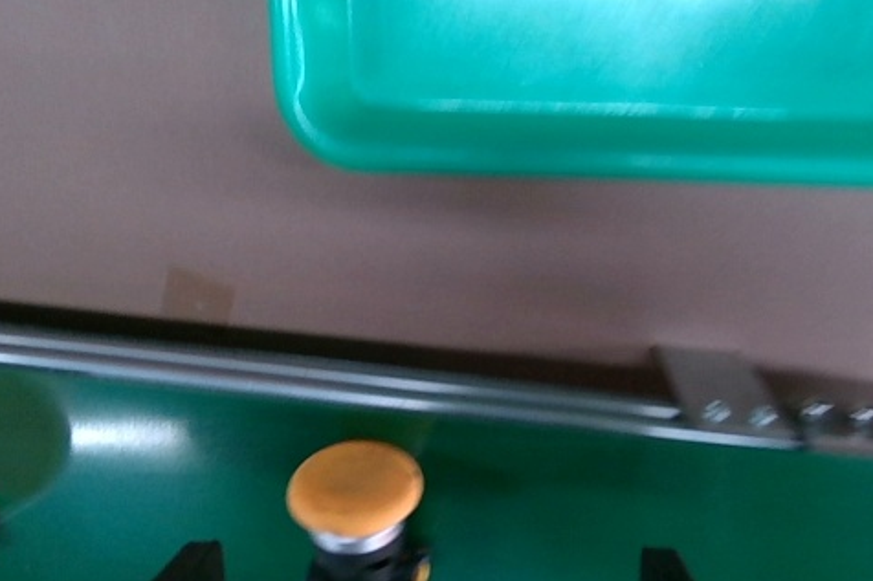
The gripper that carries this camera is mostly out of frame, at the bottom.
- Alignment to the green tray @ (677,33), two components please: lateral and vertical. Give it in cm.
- 7.9 cm right, 14.4 cm up.
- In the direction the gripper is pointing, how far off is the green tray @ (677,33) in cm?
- 9.8 cm.
